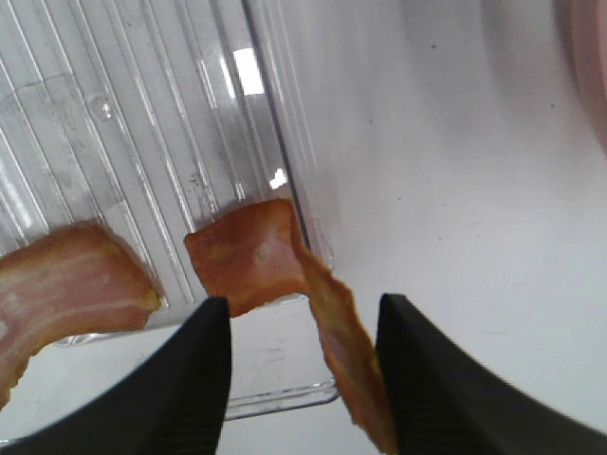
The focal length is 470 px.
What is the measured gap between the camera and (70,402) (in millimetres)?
216

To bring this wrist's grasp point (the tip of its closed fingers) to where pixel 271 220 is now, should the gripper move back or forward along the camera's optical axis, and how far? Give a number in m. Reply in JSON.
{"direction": "forward", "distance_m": 0.053}

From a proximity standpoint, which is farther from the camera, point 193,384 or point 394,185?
point 394,185

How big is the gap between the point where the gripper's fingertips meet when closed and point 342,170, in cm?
7.1

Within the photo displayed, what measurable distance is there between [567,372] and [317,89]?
0.164 meters

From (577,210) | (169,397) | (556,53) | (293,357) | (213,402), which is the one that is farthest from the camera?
(293,357)

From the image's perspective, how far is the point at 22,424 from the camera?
0.725 feet

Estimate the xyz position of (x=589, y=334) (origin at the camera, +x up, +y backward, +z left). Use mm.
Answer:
(-54, -199, -121)

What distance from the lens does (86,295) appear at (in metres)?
0.189

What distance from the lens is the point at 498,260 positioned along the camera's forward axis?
0.186 metres

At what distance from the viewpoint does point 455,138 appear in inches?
6.62

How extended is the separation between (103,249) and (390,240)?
0.111 m

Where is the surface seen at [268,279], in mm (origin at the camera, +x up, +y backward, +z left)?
(-29, -186, 13)

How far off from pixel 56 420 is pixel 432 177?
0.667ft

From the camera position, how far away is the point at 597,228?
181 millimetres

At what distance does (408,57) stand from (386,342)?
9.6 cm

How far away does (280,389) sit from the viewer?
212mm

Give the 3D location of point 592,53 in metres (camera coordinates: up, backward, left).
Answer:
(0.046, -0.140, -0.086)

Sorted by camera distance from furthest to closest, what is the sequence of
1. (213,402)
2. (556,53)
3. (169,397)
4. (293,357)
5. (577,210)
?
(293,357) → (577,210) → (556,53) → (213,402) → (169,397)

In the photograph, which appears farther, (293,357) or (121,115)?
(293,357)

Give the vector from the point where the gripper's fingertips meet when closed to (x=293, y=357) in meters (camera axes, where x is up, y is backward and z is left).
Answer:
(-0.034, -0.085, 0.004)

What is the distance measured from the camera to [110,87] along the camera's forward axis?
162 millimetres

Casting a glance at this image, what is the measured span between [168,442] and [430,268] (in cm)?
13.9

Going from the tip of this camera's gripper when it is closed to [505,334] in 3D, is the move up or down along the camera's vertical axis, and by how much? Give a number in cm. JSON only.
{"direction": "down", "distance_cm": 2.2}

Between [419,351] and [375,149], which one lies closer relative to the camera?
[419,351]

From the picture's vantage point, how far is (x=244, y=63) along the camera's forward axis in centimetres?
15.8
